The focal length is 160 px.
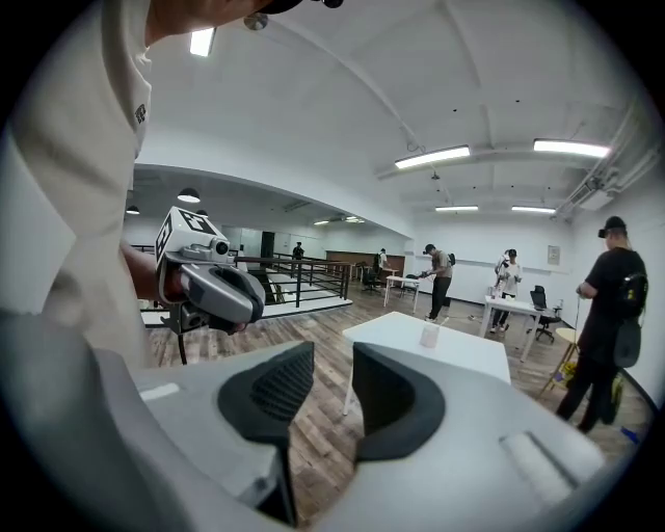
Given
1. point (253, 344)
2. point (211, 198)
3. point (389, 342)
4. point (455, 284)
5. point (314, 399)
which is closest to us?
point (389, 342)

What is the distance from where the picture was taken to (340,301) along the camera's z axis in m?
3.41

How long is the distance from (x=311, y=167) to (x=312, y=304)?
2603mm

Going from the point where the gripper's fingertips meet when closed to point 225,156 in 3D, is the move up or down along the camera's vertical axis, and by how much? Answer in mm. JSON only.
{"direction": "up", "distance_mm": 1605}

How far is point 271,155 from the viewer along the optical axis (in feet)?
7.00

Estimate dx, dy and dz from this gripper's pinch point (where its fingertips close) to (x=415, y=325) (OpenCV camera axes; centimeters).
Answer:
(52.8, 34.2, 80.2)

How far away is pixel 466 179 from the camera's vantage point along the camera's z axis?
113.22 inches

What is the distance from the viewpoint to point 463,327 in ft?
8.13

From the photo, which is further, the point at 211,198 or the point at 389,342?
the point at 211,198

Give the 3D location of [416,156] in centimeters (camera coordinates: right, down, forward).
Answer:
(124.3, -163.8, 194.7)

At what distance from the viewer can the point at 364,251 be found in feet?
18.86

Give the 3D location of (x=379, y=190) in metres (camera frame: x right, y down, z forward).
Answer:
(1.247, -2.011, 3.966)

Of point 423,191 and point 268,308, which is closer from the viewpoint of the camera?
point 268,308

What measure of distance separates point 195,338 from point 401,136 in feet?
14.40

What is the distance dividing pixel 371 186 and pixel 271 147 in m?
2.56

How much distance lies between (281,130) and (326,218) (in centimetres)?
312.6

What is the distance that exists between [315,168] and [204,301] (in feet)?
10.32

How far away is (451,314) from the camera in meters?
3.23

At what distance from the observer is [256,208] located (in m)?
4.41

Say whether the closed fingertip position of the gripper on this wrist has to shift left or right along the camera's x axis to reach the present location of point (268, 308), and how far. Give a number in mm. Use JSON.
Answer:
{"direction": "left", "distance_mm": 1140}

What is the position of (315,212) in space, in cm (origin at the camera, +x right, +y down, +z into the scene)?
(-60.6, -168.8, 494.2)

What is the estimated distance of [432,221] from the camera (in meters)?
5.07

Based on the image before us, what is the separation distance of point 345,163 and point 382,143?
904 millimetres

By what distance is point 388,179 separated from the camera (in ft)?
12.32

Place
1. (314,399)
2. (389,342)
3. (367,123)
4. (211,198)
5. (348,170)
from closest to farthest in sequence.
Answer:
(389,342) < (314,399) < (367,123) < (348,170) < (211,198)

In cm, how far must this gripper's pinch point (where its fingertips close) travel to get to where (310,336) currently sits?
212.6

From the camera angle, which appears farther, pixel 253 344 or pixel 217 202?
pixel 217 202
